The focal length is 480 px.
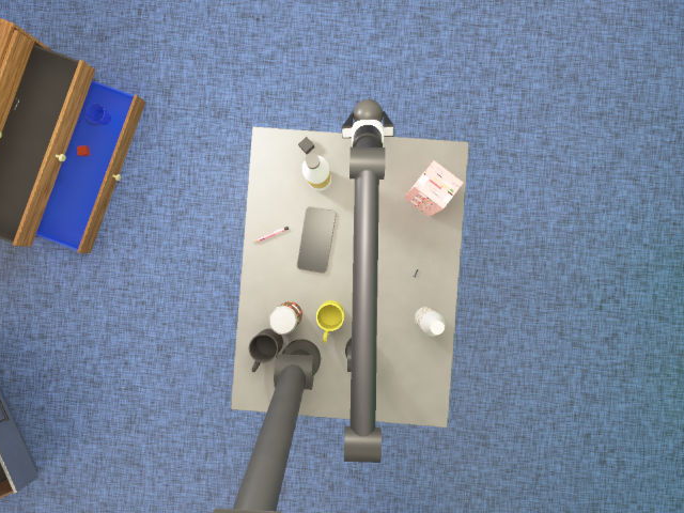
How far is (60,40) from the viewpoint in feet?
6.963

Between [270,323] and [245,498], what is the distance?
1.641 feet

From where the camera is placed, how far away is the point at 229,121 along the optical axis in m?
2.105

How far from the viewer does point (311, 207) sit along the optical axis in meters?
1.215

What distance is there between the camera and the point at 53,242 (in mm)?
2035

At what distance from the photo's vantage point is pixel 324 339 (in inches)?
45.35

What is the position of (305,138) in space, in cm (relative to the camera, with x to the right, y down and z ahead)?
(-9.1, -29.2, 119.6)

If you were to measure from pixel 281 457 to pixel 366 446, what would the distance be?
0.145 meters

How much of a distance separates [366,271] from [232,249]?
54.23 inches

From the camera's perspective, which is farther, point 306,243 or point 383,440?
point 383,440

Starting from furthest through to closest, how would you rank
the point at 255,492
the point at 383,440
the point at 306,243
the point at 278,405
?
1. the point at 383,440
2. the point at 306,243
3. the point at 278,405
4. the point at 255,492

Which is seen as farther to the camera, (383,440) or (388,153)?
(383,440)

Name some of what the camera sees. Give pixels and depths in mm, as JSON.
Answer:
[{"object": "box", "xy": [433, 189], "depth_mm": 1021}, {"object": "phone", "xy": [316, 239], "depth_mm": 1215}, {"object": "mug", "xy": [329, 316], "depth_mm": 1217}, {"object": "ball", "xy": [368, 111], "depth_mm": 1046}]

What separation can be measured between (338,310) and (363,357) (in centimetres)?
40.6

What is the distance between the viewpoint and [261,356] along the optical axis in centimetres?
118.8

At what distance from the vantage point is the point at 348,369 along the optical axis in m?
1.070

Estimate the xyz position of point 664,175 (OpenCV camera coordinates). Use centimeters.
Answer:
(137.5, -34.4, 206.3)

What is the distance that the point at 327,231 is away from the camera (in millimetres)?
1214
